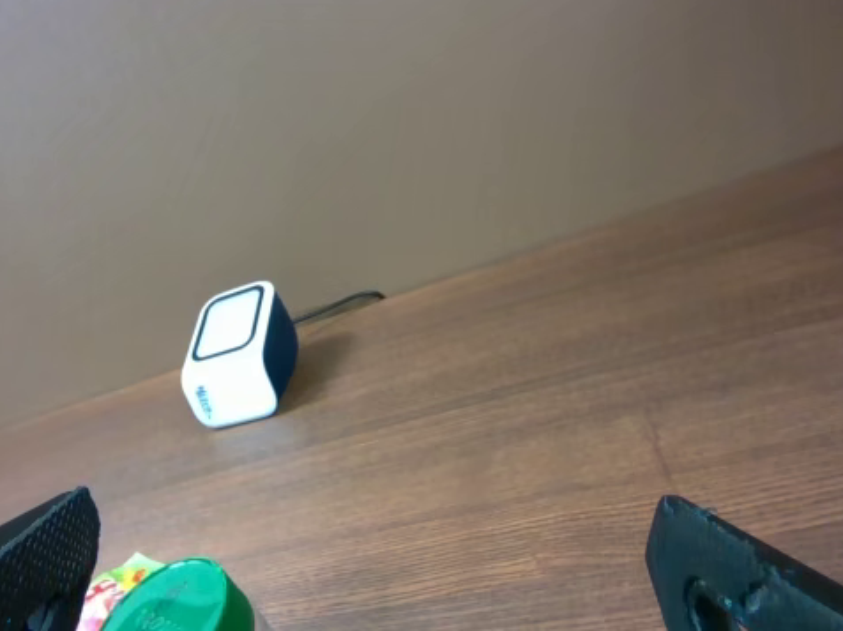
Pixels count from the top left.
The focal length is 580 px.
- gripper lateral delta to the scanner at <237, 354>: left 4.9 inches
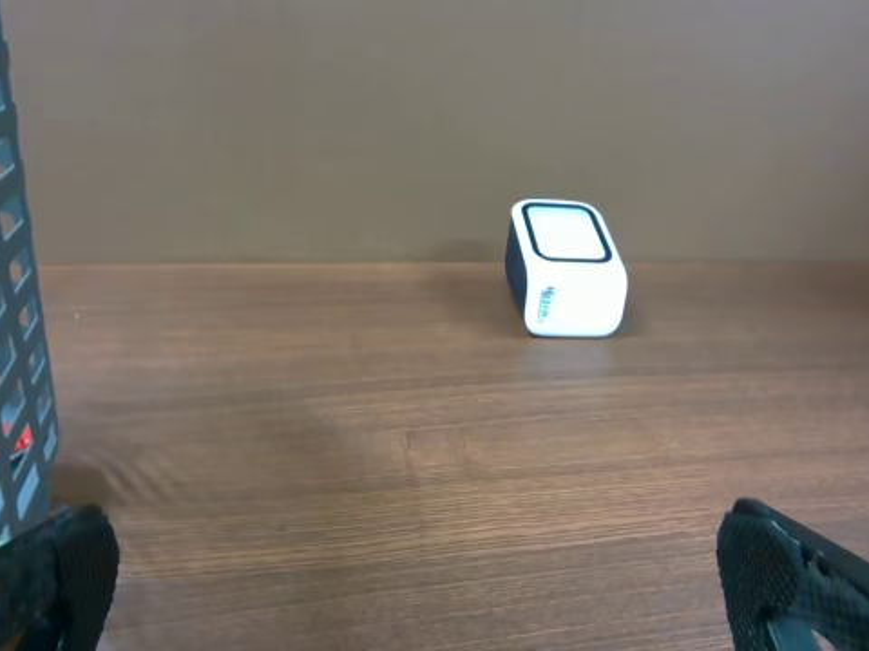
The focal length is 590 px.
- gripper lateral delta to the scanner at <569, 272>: right 4.9 inches
